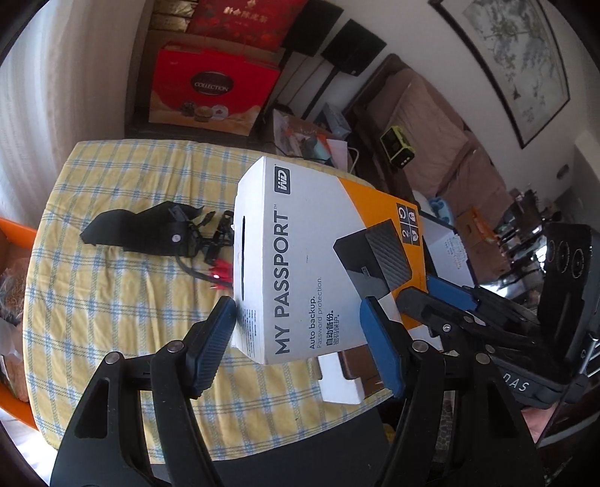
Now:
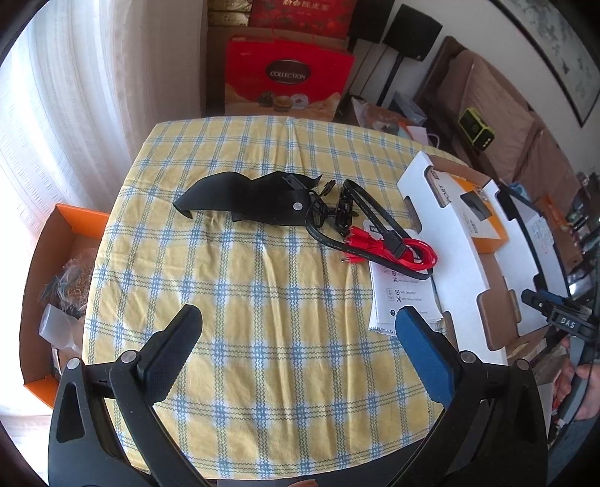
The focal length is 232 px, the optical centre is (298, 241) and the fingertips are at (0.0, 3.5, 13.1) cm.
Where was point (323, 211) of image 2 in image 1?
[197, 242]
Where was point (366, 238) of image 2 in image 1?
[227, 269]
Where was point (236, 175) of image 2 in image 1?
[123, 214]
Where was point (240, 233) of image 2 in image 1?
[130, 261]
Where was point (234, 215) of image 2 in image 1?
[123, 248]
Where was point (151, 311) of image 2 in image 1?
[68, 325]
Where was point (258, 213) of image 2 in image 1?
[142, 245]
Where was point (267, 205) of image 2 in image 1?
[151, 237]
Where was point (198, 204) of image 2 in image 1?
[96, 238]
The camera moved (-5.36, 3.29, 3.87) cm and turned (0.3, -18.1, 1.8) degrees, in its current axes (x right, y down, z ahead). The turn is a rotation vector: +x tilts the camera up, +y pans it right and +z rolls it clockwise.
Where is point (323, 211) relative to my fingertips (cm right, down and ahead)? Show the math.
Match in image 1: (197, 242)
Lens distortion: too large to triangulate
Estimated depth ≈ 21.8 cm
Right of the camera = (x - centre x) · depth / focal length = (323 - 298) · 21.8 / 232 = 2.3 cm
Down from the camera = (y - centre y) · depth / focal length = (211 - 241) · 21.8 / 232 = -2.8 cm
From the fingertips = (right, down, depth) - fingertips = (2.3, -2.8, 21.8) - (0.0, 3.5, 13.1) = (2.3, -6.3, 8.7) cm
Between the fingers? no
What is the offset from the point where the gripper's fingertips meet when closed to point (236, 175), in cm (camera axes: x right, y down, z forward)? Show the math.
Match in image 1: (123, 214)
Lens distortion: significant, but it mostly cancels in the depth
Without the rotation = (123, 214) rotated by (-0.3, 18.1, -1.8) degrees = (218, 223)
Shift in y = 223 - 175 = 48 px
Pixels from centre = 223 - 241 = -18 px
Depth = (focal length · move down - pixels from centre · move ahead) / shift = (232 · 3.29 - (-18) · 3.87) / 48 = (763.28 - (-69.66)) / 48 = 832.94 / 48 = 17.4 cm
Right of the camera ≈ -4.9 cm
Down from the camera ≈ -5.2 cm
From the fingertips = (right, down, depth) - fingertips = (-4.9, -5.2, 17.4) - (0.0, 3.5, 13.1) = (-4.9, -8.7, 4.3) cm
Between the fingers? no
